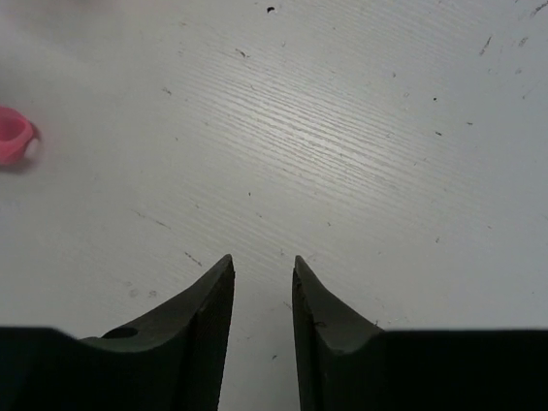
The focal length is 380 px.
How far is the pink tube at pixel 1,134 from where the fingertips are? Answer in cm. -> 23.4 centimetres.
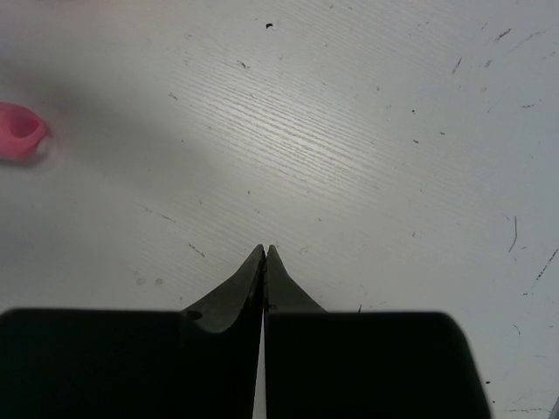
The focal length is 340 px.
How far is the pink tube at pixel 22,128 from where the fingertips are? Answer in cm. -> 23.2 centimetres.
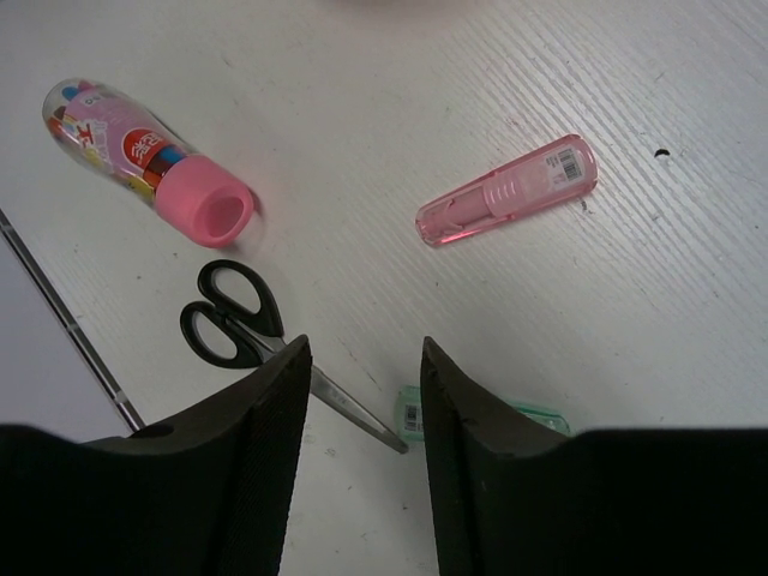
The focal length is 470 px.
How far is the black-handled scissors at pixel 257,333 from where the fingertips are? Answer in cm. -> 14.5 centimetres.
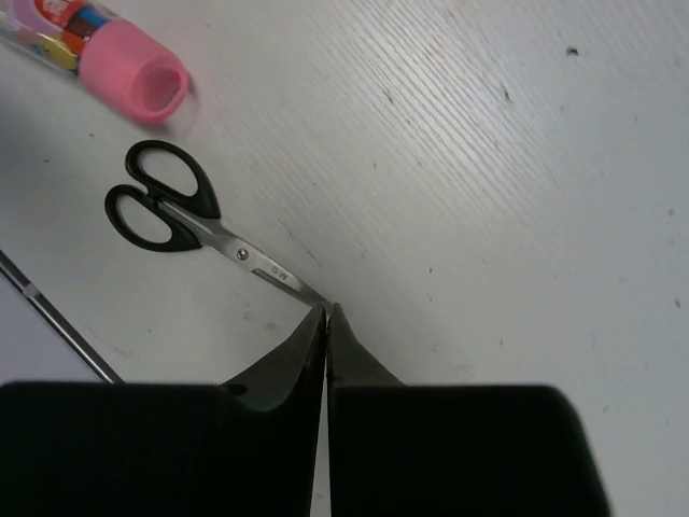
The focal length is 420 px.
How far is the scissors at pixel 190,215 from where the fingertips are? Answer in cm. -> 14.1 centimetres.
